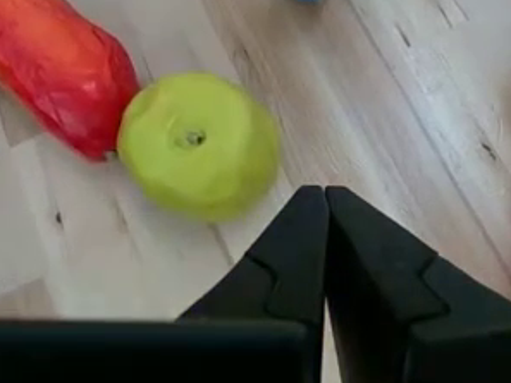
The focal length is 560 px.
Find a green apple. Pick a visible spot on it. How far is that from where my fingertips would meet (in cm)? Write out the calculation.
Where the fingertips would meet: at (325, 209), depth: about 10.9 cm
Green apple: at (198, 151), depth: about 24.0 cm
Forward = object depth - fingertip depth = 24.0 - 10.9 = 13.1 cm
Right of the fingertips: about -4.2 cm
Down from the fingertips: about -0.2 cm
Total distance = sqrt(forward^2 + right^2 + down^2) = sqrt(13.1^2 + (-4.2)^2 + (-0.2)^2) = 13.8 cm
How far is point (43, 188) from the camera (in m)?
0.31
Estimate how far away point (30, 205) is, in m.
0.30
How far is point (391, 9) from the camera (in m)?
0.32
